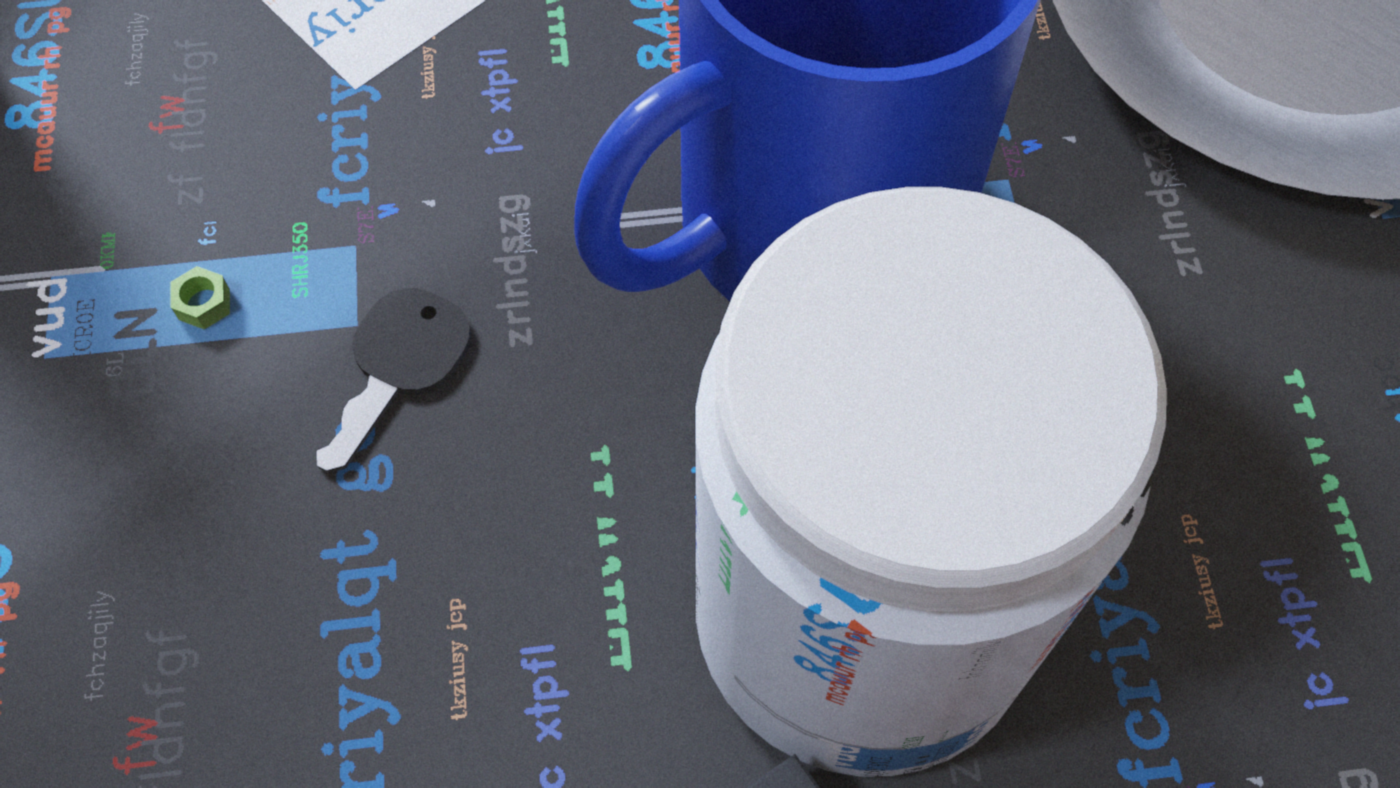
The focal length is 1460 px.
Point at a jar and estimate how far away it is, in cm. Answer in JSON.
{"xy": [913, 471], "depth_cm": 21.8}
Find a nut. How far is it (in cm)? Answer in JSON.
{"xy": [194, 286], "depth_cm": 36.9}
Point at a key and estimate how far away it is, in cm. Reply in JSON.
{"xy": [398, 362], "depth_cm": 35.9}
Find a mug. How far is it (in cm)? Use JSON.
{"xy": [801, 123], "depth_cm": 29.3}
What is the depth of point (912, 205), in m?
0.239
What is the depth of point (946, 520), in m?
0.214
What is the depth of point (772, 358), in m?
0.226
